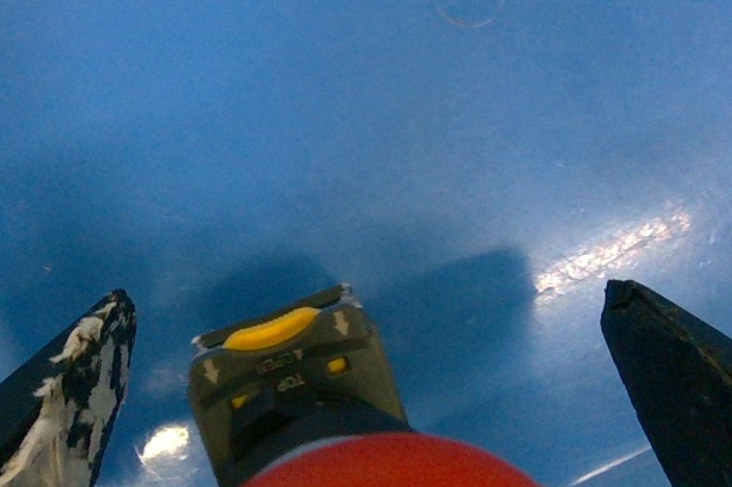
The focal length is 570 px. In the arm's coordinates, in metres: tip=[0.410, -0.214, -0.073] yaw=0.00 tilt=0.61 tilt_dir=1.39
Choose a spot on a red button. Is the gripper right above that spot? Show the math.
Red button: at (386, 472)
Where the gripper would land: (374, 310)
Offset right in the image: about -0.007 m, ignoring height (the point only appears right of the landing spot because of the viewpoint)
Offset up in the image: about -0.009 m
Image right, in the arm's axes = (cos(yaw), sin(yaw)) = (cos(0.00), sin(0.00)) = (1.000, 0.000)
Image up, in the arm's axes = (-sin(yaw), cos(yaw)) = (0.000, 1.000)
Move = offset right * image right + offset up * image up = -0.007 * (1.000, 0.000) + (-0.009) * (0.000, 1.000) = (-0.007, -0.009) m
Goal = tip + move = (0.410, -0.214) + (-0.007, -0.009) = (0.403, -0.223) m
Length of the move = sqrt((-0.007)^2 + (-0.009)^2) = 0.011 m
Lined up (within 0.02 m)? 0.011 < 0.02, so yes
